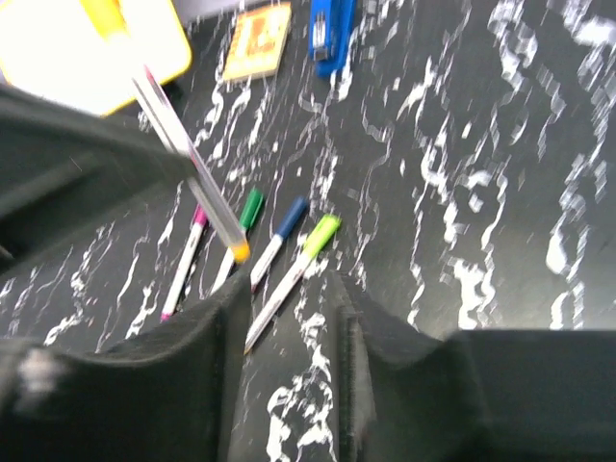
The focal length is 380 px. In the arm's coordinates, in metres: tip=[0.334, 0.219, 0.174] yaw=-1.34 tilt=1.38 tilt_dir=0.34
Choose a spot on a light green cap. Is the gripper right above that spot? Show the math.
Light green cap: at (328, 225)
Where the gripper would land: (393, 344)
Error right in the image ≈ -0.041 m
Error up in the image ≈ 0.100 m
Image right, in the arm's axes = (cos(yaw), sin(yaw)) = (cos(-1.34), sin(-1.34)) = (0.229, -0.973)
Image up, in the arm's axes = (-sin(yaw), cos(yaw)) = (0.973, 0.229)
Move = error right × image right + error up × image up = -0.041 × (0.229, -0.973) + 0.100 × (0.973, 0.229) = (0.088, 0.063) m
New position = tip + move = (0.334, 0.219) + (0.088, 0.063) = (0.422, 0.282) m
Distance to move = √(0.088² + 0.063²) = 0.108 m
Lined up (within 0.02 m)? 0.108 ≥ 0.02, so no
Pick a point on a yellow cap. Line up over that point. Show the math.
Yellow cap: at (106, 16)
Where the gripper would land: (393, 344)
Error right in the image ≈ -0.026 m
Error up in the image ≈ 0.070 m
Image right, in the arm's axes = (cos(yaw), sin(yaw)) = (cos(-1.34), sin(-1.34)) = (0.229, -0.973)
Image up, in the arm's axes = (-sin(yaw), cos(yaw)) = (0.973, 0.229)
Move = error right × image right + error up × image up = -0.026 × (0.229, -0.973) + 0.070 × (0.973, 0.229) = (0.062, 0.041) m
New position = tip + move = (0.334, 0.219) + (0.062, 0.041) = (0.396, 0.260) m
Distance to move = √(0.062² + 0.041²) = 0.074 m
Lined up to begin with (within 0.02 m)? 0.074 ≥ 0.02, so no
